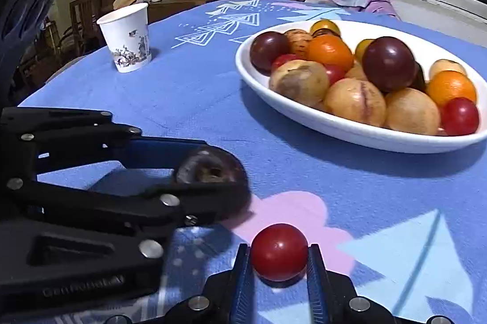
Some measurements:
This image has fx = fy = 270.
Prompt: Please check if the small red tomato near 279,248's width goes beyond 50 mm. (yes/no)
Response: No

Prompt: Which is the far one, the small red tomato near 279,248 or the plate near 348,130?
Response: The plate

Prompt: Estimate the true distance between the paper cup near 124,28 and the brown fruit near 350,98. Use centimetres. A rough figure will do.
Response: Roughly 29 cm

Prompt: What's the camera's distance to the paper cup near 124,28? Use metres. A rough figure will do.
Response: Roughly 0.26 m

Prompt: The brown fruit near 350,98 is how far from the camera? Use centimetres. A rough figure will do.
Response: Roughly 16 cm

